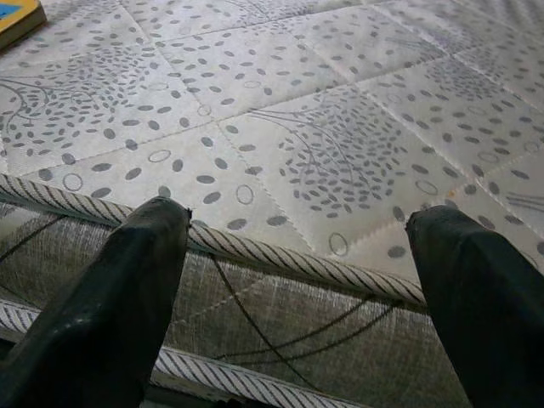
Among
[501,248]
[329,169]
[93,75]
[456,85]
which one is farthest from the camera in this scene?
[456,85]

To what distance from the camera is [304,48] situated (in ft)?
0.864

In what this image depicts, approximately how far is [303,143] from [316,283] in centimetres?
8.2

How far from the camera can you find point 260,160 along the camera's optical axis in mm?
182

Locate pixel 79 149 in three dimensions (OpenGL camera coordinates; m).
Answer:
(-0.097, 0.026, -0.176)

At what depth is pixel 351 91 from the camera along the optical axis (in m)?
0.230

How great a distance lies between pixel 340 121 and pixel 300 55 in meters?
0.078

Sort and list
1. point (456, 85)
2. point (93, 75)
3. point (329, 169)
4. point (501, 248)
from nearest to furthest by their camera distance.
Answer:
1. point (501, 248)
2. point (329, 169)
3. point (93, 75)
4. point (456, 85)

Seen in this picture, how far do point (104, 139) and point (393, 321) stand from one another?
0.537ft

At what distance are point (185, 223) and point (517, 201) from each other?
0.170m

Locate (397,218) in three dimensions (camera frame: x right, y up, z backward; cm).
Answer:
(6.0, -0.9, -16.4)

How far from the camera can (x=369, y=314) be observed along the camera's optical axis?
139 millimetres

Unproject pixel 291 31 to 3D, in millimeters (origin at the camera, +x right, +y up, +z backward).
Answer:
(17, 136, -280)

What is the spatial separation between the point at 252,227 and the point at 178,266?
0.065 metres

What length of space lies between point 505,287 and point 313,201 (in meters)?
0.108

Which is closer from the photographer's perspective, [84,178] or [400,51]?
[84,178]

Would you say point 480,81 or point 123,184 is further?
point 480,81

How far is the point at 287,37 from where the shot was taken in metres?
0.272

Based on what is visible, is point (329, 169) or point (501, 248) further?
point (329, 169)

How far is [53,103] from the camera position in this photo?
198 millimetres

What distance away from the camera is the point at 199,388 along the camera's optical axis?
171 millimetres

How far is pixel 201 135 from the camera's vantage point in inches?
7.50

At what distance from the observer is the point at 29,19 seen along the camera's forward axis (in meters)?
0.248
